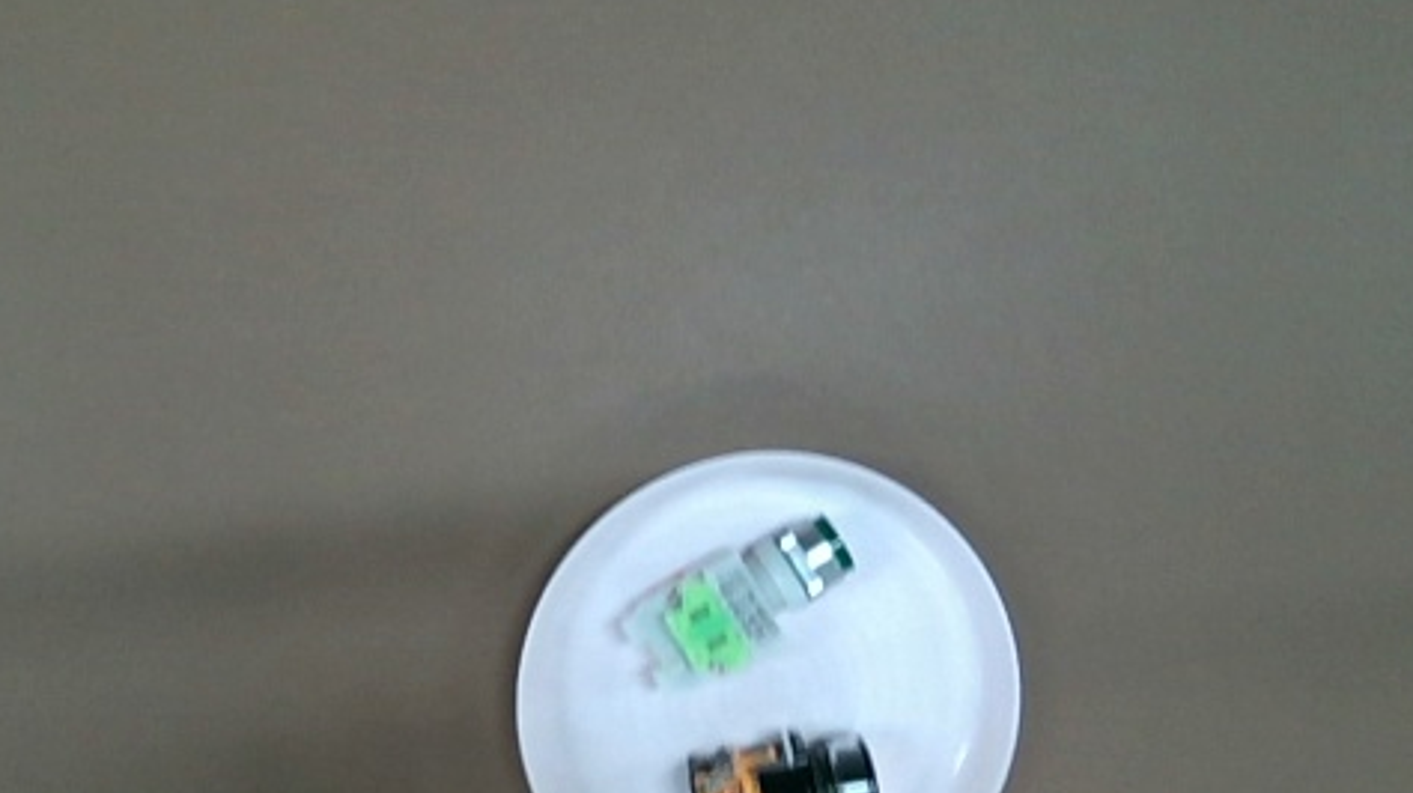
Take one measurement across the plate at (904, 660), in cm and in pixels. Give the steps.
Real size: about 18.6 cm
Edge pixels: (517, 699), (1018, 699)
Apparent size = 1018 - 517 = 501 px
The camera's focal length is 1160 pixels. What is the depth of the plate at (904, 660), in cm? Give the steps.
Depth = focal length * real size / apparent size = 1160 * 18.6 / 501 = 43.1 cm
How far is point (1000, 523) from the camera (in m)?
0.43
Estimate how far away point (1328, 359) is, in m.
0.43
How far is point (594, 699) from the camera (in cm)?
43.7
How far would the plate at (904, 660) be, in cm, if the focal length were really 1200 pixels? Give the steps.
Depth = focal length * real size / apparent size = 1200 * 18.6 / 501 = 44.6 cm
